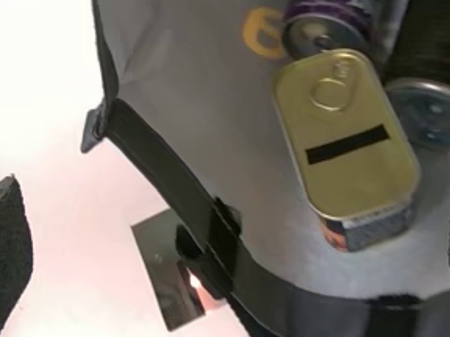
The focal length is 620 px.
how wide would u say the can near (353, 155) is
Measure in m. It's about 0.055 m across.
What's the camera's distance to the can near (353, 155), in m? It's 0.305 m away.
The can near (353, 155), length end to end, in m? 0.106 m end to end.
